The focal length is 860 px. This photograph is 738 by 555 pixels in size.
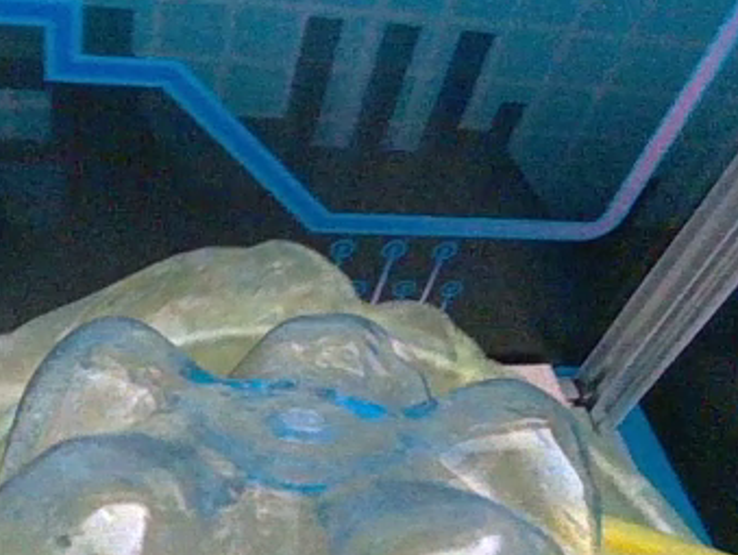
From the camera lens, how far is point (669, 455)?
69.7 cm

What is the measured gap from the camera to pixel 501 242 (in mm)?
603

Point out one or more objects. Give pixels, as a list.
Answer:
- clear plastic bottle [286,534]

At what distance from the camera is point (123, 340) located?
7.9 centimetres

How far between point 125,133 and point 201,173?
0.053 metres

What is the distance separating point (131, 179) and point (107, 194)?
0.060ft

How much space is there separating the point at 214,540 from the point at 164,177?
44.9 centimetres

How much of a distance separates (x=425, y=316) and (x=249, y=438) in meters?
0.250

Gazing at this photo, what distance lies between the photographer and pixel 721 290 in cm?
63.3

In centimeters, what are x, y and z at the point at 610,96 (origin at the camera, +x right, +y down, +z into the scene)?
(14.2, -10.8, 52.2)

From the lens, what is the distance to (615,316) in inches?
27.58

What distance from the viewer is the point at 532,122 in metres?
0.523

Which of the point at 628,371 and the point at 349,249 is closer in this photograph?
the point at 349,249

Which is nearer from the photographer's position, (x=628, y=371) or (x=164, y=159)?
(x=164, y=159)

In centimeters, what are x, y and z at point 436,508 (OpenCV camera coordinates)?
(0.5, 1.7, 6.6)

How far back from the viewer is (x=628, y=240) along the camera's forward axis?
2.068 feet

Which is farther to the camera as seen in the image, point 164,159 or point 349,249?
point 349,249

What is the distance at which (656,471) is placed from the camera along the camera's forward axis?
692mm
